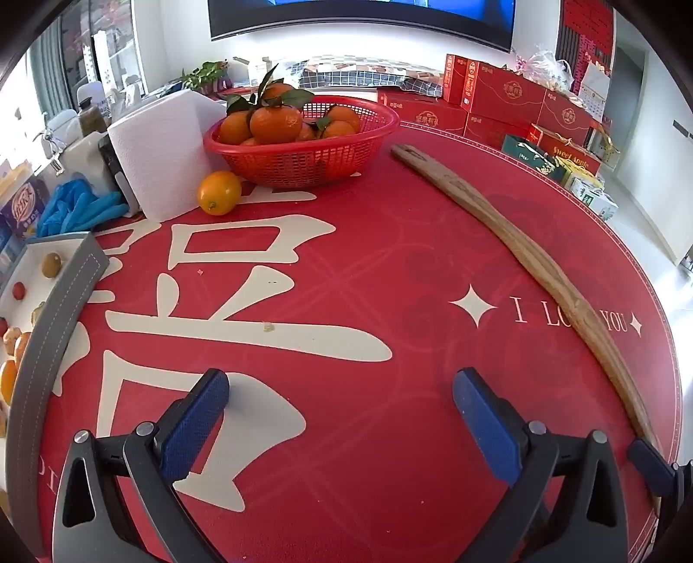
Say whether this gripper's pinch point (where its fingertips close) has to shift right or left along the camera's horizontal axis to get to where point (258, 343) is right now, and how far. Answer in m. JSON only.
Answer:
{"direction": "left", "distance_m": 0.040}

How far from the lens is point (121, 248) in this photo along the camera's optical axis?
17.0cm

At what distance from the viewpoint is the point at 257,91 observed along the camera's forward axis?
16.8cm

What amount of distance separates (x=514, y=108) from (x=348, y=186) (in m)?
1.332

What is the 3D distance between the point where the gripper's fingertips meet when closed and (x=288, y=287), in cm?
5.0

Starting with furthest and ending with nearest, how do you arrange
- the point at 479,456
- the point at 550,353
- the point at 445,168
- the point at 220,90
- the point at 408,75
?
the point at 220,90
the point at 408,75
the point at 445,168
the point at 550,353
the point at 479,456

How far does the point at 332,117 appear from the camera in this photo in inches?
8.20

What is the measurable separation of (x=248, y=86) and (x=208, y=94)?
0.309m

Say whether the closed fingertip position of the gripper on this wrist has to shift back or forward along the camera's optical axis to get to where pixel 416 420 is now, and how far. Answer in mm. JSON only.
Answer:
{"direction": "back", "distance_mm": 28}

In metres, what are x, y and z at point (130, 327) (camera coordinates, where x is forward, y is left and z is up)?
(0.127, 0.131, -0.020)

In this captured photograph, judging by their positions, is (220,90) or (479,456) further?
(220,90)

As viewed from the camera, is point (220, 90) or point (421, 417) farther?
point (220, 90)

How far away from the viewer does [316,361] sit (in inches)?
4.69

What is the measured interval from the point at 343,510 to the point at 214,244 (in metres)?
0.171

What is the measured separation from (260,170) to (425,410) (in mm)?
182

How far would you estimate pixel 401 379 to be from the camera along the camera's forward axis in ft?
0.372

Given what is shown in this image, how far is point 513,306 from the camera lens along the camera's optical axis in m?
0.135

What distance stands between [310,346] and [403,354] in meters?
0.044

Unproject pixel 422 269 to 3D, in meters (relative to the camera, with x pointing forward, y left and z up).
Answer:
(0.151, -0.048, 0.015)

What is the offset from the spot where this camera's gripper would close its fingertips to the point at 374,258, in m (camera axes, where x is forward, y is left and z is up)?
(0.025, -0.020, 0.057)

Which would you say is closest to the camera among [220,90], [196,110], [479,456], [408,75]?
[479,456]

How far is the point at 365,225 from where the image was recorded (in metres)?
0.174

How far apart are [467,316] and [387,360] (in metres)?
0.053

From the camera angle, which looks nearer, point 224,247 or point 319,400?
point 319,400

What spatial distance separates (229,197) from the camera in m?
0.169

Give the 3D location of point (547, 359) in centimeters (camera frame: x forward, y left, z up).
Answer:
(11.4, -11.8, -3.6)

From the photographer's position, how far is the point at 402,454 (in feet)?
0.308
